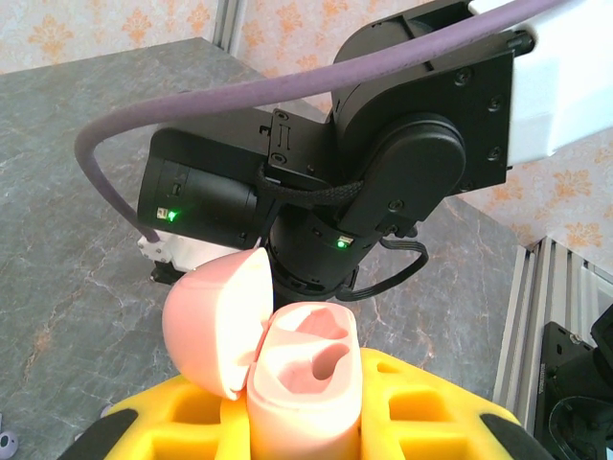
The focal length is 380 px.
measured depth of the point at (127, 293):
34 centimeters
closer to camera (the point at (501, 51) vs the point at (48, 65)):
the point at (501, 51)
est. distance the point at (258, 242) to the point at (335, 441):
14 centimeters
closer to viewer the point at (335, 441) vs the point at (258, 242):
the point at (335, 441)
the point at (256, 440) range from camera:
6 centimeters
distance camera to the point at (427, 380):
7 centimeters
